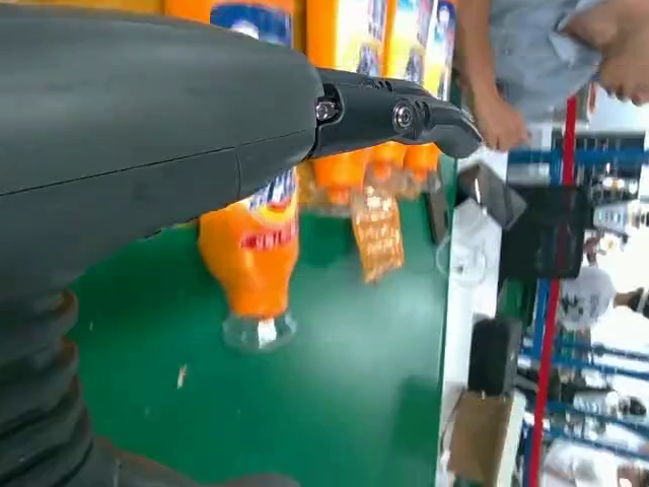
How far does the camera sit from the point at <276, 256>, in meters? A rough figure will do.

0.35 meters

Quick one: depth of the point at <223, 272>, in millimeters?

353 millimeters

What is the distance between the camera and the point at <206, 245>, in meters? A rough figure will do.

0.35 meters

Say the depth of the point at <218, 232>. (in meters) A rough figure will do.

0.34 meters

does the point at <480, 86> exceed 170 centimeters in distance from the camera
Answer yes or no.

no

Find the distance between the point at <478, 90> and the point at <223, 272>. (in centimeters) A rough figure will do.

63 centimeters

